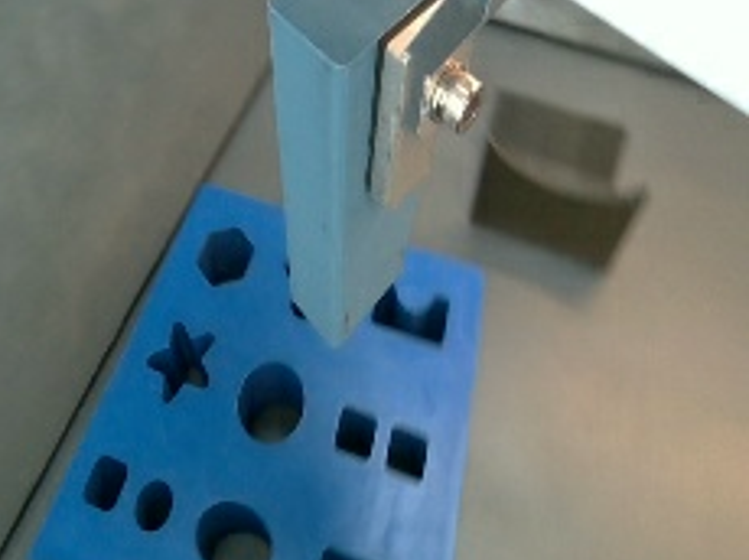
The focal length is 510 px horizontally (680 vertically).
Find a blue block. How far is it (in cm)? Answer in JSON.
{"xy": [242, 483], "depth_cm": 30.4}
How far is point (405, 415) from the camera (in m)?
0.322
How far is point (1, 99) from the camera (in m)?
0.370
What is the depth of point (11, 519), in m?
0.336
